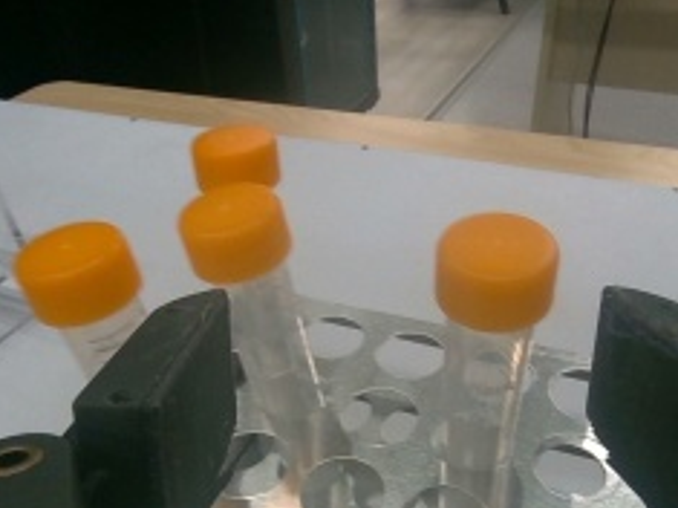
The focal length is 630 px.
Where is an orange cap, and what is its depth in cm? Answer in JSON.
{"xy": [497, 249], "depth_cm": 10.7}
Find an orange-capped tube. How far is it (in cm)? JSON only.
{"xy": [235, 157], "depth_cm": 14.7}
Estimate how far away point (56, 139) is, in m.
0.474
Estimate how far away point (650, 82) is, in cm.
136.9
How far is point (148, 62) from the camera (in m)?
1.282
